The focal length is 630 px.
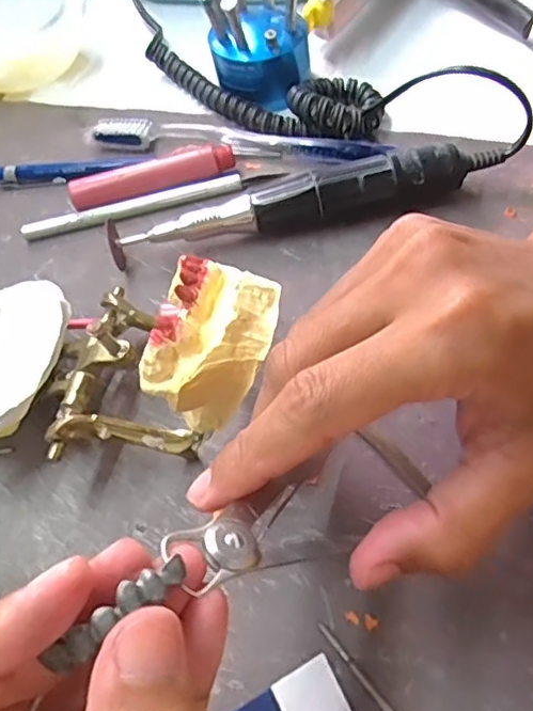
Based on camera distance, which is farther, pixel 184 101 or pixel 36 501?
pixel 184 101

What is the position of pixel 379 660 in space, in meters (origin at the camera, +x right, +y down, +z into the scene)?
(0.037, 0.098, 0.211)

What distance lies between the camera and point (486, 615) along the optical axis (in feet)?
0.692

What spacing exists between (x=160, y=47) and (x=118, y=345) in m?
0.248

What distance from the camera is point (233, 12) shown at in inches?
12.82

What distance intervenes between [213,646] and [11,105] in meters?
0.378

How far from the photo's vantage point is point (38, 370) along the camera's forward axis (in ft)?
0.837

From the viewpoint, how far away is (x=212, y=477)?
0.176 metres

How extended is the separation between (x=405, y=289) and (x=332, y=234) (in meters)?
0.151

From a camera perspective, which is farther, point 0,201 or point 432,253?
point 0,201

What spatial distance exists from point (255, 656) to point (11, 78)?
1.249 ft

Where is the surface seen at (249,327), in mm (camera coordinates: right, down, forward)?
(-5, -9, 201)

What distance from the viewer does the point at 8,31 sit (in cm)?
43.7

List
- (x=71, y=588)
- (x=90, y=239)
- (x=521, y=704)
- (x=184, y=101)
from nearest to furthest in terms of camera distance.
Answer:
(x=71, y=588), (x=521, y=704), (x=90, y=239), (x=184, y=101)

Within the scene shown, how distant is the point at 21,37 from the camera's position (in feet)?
1.441

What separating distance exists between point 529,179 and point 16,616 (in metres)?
0.295

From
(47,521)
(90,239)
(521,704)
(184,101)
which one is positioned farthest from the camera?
(184,101)

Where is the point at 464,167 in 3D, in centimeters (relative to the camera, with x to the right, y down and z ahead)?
(9.9, -9.4, 30.2)

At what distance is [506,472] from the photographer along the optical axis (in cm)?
17.3

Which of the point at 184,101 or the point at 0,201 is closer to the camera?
the point at 0,201

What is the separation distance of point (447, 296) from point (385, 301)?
0.061ft

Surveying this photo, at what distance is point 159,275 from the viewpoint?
316mm

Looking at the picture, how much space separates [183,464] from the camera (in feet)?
0.847
